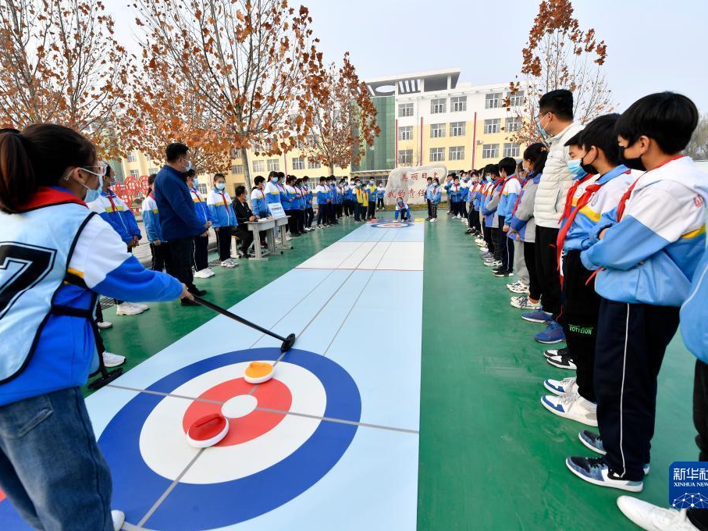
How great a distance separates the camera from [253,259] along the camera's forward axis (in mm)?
6939

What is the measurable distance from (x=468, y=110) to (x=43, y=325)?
35.6m

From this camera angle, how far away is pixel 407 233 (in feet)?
31.7

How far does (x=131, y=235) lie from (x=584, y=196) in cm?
461

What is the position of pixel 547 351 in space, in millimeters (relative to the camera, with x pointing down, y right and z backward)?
(702, 1567, -2870)

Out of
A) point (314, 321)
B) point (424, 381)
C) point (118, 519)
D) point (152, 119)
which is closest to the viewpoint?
point (118, 519)

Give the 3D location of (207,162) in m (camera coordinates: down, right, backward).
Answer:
(-5.48, -7.88, -18.02)

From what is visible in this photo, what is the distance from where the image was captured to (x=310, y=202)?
40.3 feet

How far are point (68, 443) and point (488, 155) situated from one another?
34451 mm

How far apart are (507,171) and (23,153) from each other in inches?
224

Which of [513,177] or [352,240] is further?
[352,240]

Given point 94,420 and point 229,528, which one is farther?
point 94,420

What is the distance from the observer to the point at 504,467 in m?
1.78

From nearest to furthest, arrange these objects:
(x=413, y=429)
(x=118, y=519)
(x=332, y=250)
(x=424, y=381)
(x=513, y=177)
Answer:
(x=118, y=519) < (x=413, y=429) < (x=424, y=381) < (x=513, y=177) < (x=332, y=250)

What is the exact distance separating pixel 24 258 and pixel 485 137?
34488 mm

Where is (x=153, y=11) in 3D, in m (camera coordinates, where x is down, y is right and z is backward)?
(-5.12, -4.06, -6.76)

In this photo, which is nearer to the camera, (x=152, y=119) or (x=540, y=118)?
(x=540, y=118)

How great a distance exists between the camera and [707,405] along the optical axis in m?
1.11

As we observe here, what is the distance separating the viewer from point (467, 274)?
541cm

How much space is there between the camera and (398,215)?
43.6 ft

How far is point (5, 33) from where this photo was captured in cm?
527

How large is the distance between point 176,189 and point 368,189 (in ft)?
33.9

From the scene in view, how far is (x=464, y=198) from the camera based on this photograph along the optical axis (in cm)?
1260
